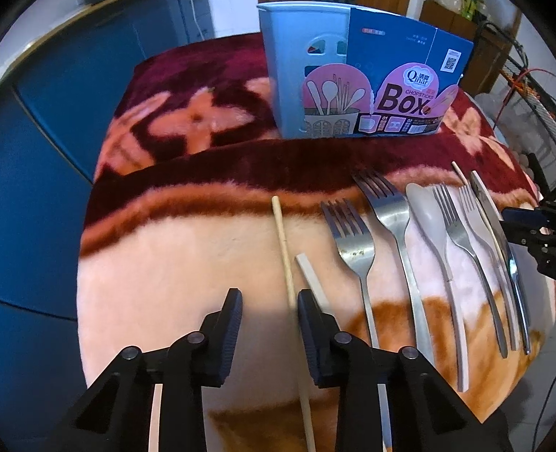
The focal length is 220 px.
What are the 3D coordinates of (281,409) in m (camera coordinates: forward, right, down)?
(0.095, 0.003, 0.103)

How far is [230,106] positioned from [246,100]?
0.058ft

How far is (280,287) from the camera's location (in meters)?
0.125

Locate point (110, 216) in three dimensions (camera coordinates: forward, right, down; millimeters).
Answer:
(146, -136, -10)

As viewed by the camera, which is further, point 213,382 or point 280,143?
point 280,143

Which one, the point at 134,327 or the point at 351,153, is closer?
the point at 134,327

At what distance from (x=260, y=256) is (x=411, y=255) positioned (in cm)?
10.1

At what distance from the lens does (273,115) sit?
0.202 metres

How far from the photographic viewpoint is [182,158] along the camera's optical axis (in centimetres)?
16.5

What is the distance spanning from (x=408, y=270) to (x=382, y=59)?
0.140 metres

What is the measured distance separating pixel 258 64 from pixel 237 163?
17.6 cm

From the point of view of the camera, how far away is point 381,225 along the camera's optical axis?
0.140m

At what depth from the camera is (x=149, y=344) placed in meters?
0.109

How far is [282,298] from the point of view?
0.402 feet

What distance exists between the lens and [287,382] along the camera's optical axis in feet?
0.336

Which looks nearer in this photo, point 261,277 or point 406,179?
point 261,277

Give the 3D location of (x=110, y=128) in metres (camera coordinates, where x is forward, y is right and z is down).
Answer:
(0.193, -0.198, -0.120)

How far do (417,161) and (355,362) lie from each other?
0.576 feet

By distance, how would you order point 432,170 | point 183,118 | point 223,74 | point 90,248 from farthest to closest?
point 223,74
point 183,118
point 432,170
point 90,248

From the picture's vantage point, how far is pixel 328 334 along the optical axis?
0.262ft

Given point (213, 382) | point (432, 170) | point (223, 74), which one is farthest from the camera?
point (223, 74)

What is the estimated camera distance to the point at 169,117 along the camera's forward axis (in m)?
0.190

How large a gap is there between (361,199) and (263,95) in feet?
0.480
